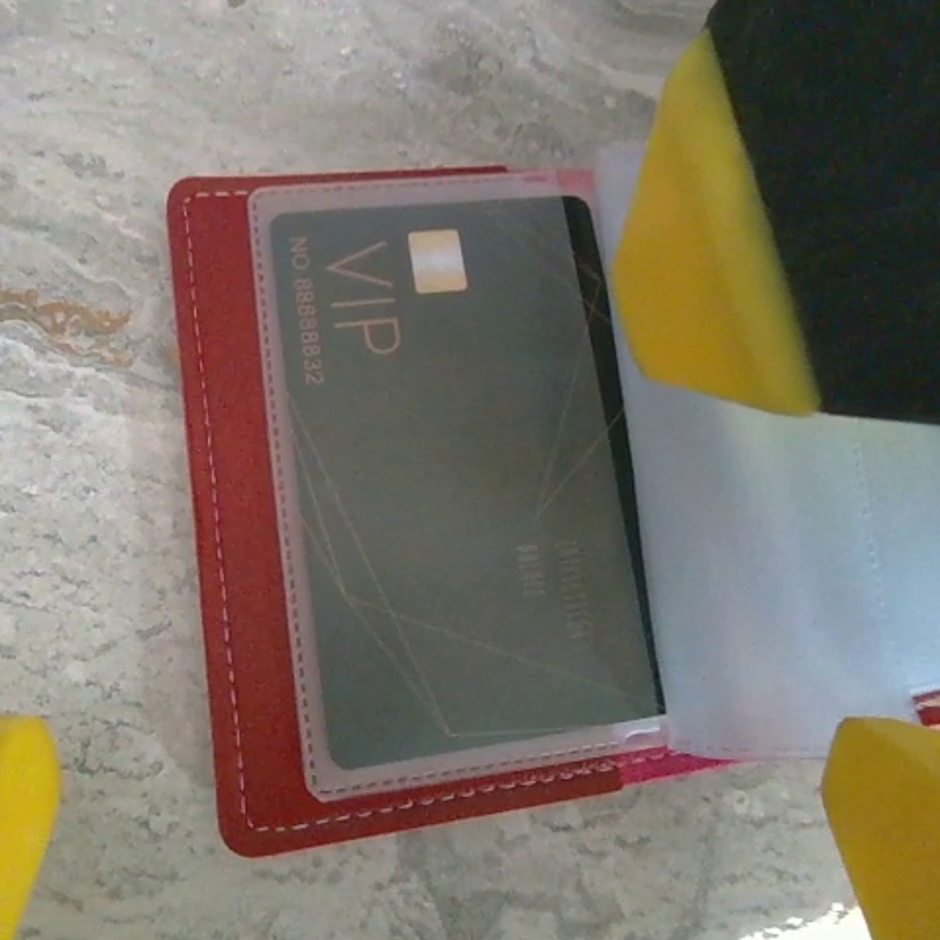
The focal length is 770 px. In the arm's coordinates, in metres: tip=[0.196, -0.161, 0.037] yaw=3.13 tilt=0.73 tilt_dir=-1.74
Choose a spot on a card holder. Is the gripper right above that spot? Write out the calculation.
Card holder: at (214, 591)
Going straight down, the gripper lands at: (419, 748)
Offset right in the picture ≈ -0.031 m
Offset up in the picture ≈ 0.024 m
Picture right, in the arm's axes = (cos(yaw), sin(yaw)) = (cos(3.13), sin(3.13)) = (-1.000, 0.012)
Picture up, in the arm's axes = (-sin(yaw), cos(yaw)) = (-0.012, -1.000)
Move = offset right × picture right + offset up × picture up = -0.031 × (-1.000, 0.012) + 0.024 × (-0.012, -1.000) = (0.031, -0.024) m
Target = tip + move = (0.196, -0.161) + (0.031, -0.024) = (0.227, -0.185) m
Distance to move = √(0.031² + (-0.024)²) = 0.039 m
Lined up (within 0.02 m)? 0.039 ≥ 0.02, so no
